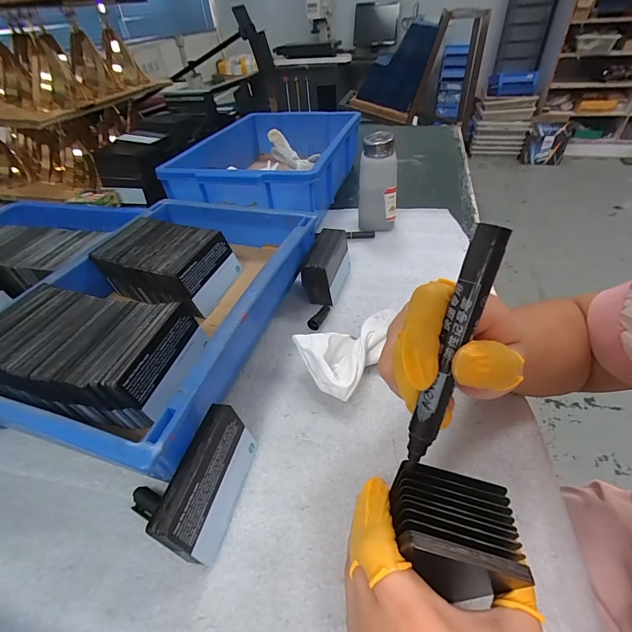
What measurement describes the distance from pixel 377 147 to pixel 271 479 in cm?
40.1

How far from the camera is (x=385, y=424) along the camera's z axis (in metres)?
0.291

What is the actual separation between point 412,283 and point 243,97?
0.708 metres

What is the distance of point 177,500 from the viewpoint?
206mm

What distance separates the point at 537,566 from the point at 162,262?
37.0 cm

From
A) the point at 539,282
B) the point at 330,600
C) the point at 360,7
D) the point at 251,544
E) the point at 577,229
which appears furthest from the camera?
the point at 360,7

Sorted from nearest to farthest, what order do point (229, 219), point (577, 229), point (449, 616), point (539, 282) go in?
point (449, 616) < point (229, 219) < point (539, 282) < point (577, 229)

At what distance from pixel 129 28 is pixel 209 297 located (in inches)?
97.04

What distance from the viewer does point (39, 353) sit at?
25.6cm

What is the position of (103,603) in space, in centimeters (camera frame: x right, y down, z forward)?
(-12.8, 17.4, 21.3)

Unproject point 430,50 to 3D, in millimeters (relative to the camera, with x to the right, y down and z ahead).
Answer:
(485, -1118, 1489)

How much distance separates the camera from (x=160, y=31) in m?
2.185

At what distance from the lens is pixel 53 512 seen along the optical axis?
0.251 metres

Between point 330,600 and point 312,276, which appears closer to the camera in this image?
point 330,600

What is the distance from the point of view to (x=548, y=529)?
23.0 centimetres

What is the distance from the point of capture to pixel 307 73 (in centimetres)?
237.1

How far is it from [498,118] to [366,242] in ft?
8.152

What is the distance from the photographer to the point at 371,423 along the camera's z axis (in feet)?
0.960

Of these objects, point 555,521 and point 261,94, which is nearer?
point 555,521

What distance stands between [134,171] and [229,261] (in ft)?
1.011

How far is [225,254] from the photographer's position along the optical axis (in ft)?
1.262

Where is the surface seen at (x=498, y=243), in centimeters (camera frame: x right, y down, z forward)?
(7.5, -3.0, 14.4)

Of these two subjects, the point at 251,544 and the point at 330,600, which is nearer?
the point at 330,600
